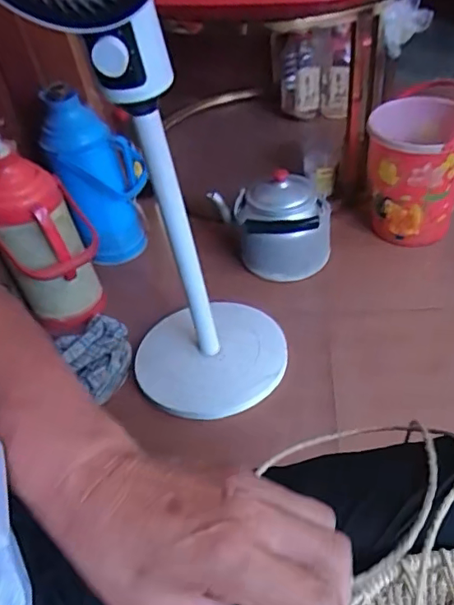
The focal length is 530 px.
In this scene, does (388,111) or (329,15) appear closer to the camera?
(329,15)

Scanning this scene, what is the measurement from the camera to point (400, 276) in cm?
127.5

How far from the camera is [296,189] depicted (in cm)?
119.4

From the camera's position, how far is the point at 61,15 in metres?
0.613

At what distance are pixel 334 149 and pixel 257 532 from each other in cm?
134.8

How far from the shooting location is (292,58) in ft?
5.697

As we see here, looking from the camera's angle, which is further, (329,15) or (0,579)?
(329,15)

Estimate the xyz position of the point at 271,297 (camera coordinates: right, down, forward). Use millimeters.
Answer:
(119, -8, 1416)

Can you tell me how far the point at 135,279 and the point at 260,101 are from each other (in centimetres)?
85.2

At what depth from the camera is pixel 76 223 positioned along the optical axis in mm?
1141

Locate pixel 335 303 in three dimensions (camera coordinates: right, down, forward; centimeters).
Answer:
(25.1, 0.4, 121.0)

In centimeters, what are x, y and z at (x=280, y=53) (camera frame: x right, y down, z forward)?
(16.8, -71.4, 170.3)

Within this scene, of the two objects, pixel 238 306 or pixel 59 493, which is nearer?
pixel 59 493

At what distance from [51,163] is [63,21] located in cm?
61.4

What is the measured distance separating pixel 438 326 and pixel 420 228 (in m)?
0.302

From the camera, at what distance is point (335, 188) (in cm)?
148.2

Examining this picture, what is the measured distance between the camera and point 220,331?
1.102 m

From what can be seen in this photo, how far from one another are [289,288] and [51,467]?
1.160 meters

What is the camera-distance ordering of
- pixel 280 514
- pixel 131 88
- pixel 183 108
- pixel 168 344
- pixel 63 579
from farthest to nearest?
pixel 183 108 > pixel 168 344 > pixel 131 88 > pixel 63 579 > pixel 280 514

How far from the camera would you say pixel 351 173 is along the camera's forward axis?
1.432 m

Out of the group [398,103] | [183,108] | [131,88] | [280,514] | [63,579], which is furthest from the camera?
[183,108]

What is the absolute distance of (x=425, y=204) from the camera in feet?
3.982

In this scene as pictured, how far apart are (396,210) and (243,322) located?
46.3 centimetres
